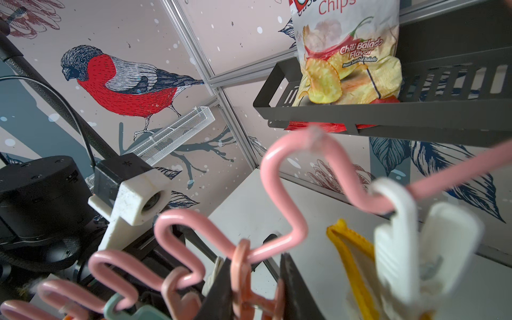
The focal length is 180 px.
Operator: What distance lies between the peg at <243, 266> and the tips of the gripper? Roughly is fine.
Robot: about 2 centimeters
